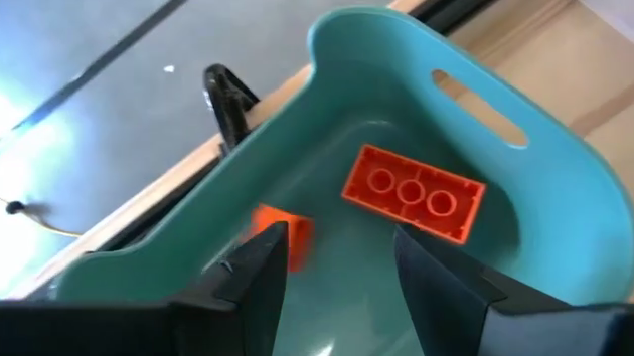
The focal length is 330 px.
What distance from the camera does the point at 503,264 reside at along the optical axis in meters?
0.168

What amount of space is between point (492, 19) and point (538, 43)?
0.031 metres

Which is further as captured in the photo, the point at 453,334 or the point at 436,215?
the point at 436,215

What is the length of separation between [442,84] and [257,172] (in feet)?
0.416

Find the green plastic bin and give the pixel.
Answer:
(516, 160)

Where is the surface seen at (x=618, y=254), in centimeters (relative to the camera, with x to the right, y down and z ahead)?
(10.1, 2.6, 10.8)

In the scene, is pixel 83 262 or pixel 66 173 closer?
pixel 83 262

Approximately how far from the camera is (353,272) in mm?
190

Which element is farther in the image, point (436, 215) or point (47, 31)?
point (47, 31)

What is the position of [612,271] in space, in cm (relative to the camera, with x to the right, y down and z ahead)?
(10.1, 3.2, 10.9)

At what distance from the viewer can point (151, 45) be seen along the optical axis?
1425 mm

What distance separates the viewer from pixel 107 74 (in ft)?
4.775

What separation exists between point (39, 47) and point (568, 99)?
2182 mm

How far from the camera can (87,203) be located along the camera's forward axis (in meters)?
1.325

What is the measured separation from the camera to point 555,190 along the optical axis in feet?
0.435

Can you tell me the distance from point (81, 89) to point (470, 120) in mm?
1802

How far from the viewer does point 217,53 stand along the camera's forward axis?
131.7cm

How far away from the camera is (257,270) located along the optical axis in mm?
71
